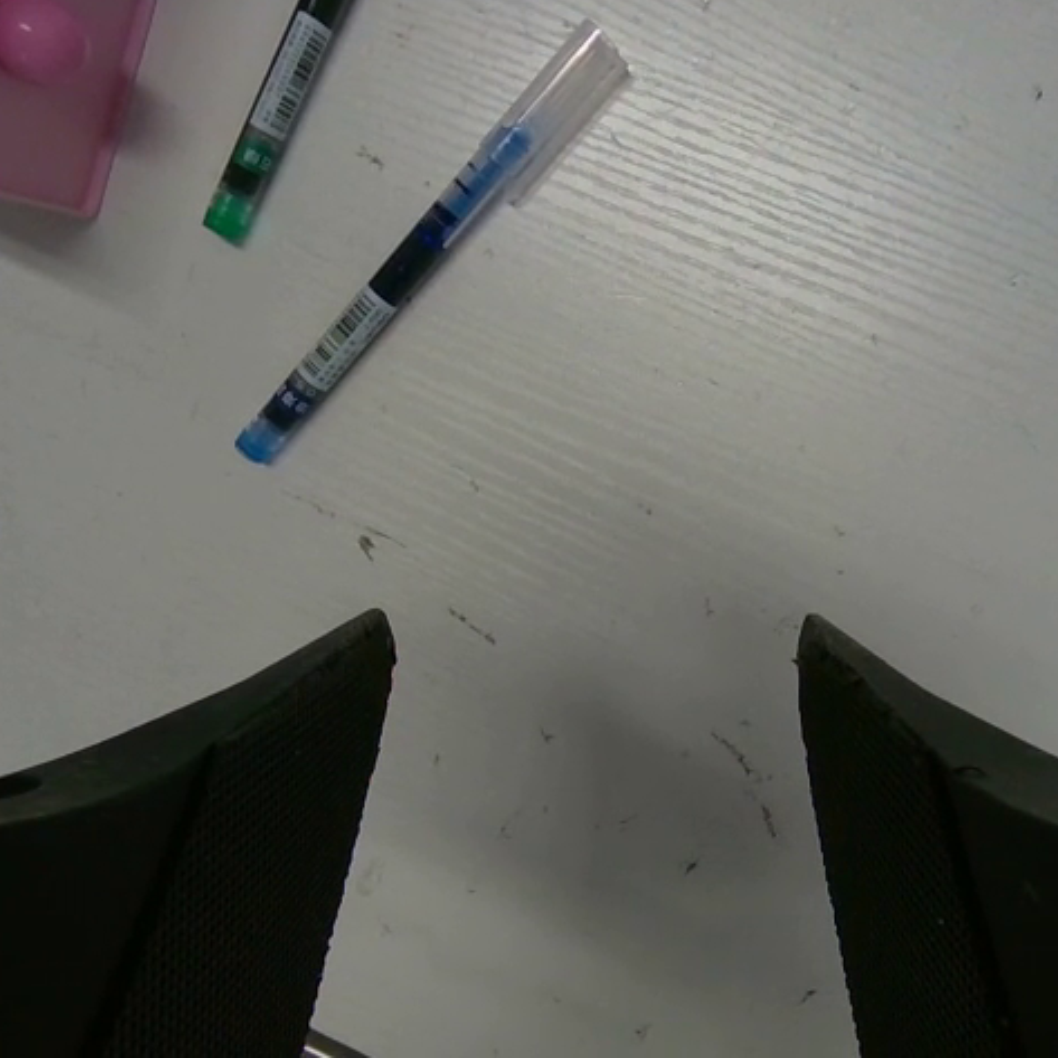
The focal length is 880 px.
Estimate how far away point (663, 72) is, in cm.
21.4
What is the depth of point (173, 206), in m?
0.233
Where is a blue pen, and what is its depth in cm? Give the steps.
Position in the image: (587, 72)
Endpoints: (256, 462), (610, 44)
Apparent size = sqrt((610 - 256)^2 + (462 - 44)^2) = 548 px
Actual size: about 14.2 cm
Distance from the camera = focal length * actual size / apparent size = 880 * 14.2 / 548 = 22.8 cm
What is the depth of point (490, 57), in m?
0.218
